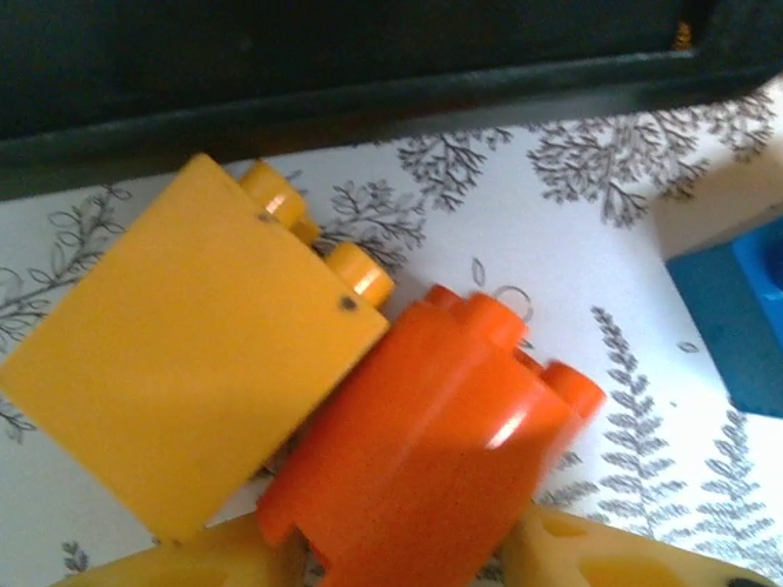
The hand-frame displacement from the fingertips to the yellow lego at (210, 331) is two centimetres to the left, four centimetres up and one centimetre back.
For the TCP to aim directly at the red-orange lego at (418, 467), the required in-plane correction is zero centimetres to the right and two centimetres up.
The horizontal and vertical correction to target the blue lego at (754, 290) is five centimetres to the right and four centimetres up.
